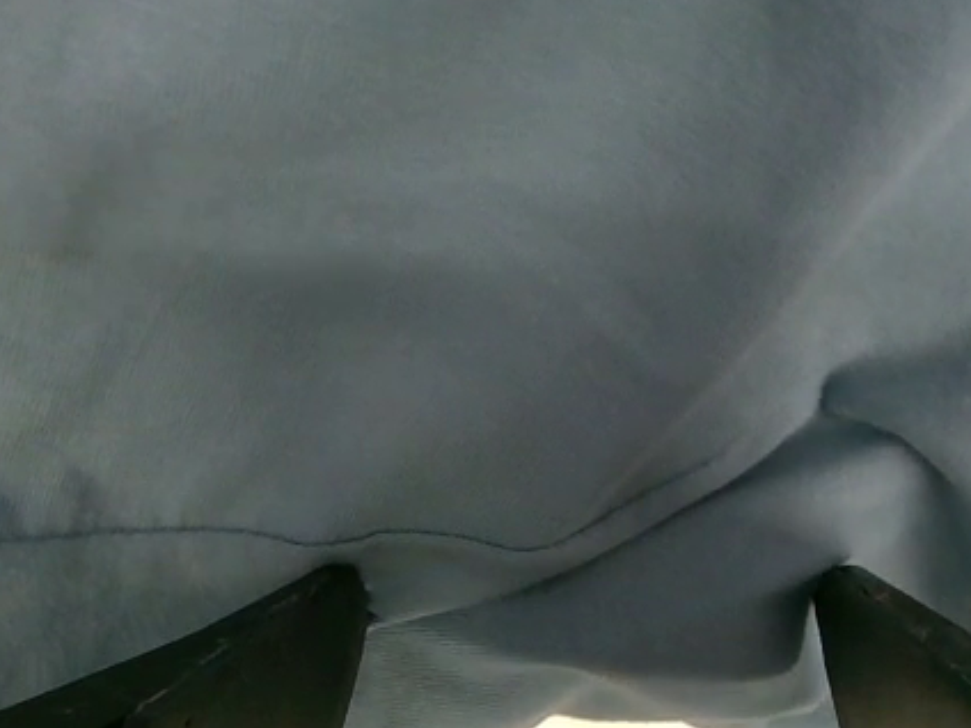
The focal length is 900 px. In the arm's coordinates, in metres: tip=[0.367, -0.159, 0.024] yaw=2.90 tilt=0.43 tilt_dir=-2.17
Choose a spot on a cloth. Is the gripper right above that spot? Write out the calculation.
Cloth: at (598, 282)
Going straight down, the gripper lands at: (582, 581)
Offset right in the picture ≈ 0.003 m
Offset up in the picture ≈ 0.052 m
Picture right, in the arm's axes = (cos(yaw), sin(yaw)) = (cos(2.90), sin(2.90)) = (-0.971, 0.239)
Picture up, in the arm's axes = (-sin(yaw), cos(yaw)) = (-0.239, -0.971)
Move = offset right × picture right + offset up × picture up = 0.003 × (-0.971, 0.239) + 0.052 × (-0.239, -0.971) = (-0.015, -0.050) m
Target = tip + move = (0.367, -0.159) + (-0.015, -0.050) = (0.352, -0.209) m
Length of the move = √((-0.015)² + (-0.050)²) = 0.052 m
Lined up (within 0.02 m)? 0.052 ≥ 0.02, so no
